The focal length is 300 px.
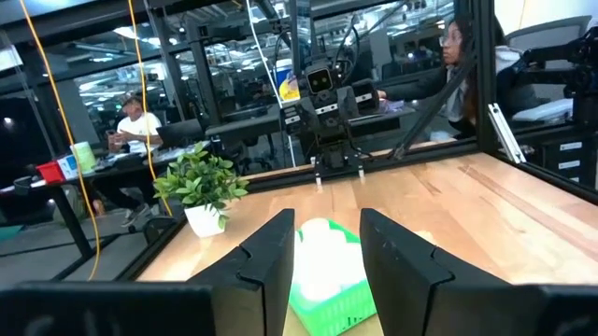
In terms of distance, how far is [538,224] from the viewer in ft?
1.366

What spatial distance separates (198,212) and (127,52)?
357.3cm

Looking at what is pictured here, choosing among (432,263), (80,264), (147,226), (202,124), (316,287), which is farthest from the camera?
(80,264)

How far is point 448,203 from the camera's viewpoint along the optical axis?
52.6 cm

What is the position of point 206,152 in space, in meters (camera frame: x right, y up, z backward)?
(-0.202, 0.039, -0.637)

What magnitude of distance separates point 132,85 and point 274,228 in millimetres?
3961

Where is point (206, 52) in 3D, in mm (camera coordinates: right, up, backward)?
(-384, 475, -1206)

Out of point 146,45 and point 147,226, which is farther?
point 146,45

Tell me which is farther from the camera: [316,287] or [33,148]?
[33,148]

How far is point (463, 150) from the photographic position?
740 millimetres

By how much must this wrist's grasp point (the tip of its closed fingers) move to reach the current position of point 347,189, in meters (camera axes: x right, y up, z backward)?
(0.093, -0.024, -0.580)

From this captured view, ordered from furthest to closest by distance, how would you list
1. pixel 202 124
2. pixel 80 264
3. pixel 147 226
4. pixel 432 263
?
pixel 80 264
pixel 202 124
pixel 147 226
pixel 432 263

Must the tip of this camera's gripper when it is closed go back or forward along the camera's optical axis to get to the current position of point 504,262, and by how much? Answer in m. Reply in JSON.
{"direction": "forward", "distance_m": 0.249}

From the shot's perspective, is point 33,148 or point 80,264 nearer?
point 80,264

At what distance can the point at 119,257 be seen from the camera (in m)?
2.832

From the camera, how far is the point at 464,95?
74.4 centimetres

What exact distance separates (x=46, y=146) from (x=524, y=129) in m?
4.535

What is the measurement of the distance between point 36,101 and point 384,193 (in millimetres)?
4355

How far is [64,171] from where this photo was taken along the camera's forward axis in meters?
2.247

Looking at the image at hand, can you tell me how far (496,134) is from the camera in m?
0.699

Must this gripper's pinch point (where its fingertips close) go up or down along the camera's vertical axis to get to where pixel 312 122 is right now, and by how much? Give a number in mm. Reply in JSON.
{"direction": "up", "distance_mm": 112}

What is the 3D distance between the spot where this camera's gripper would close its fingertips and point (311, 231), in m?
0.271

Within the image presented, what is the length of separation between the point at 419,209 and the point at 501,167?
0.244 meters

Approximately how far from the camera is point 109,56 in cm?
335.9

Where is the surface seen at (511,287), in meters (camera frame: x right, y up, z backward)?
(0.026, -0.014, -0.037)

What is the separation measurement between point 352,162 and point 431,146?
0.693ft

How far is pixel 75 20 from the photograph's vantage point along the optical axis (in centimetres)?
314.0
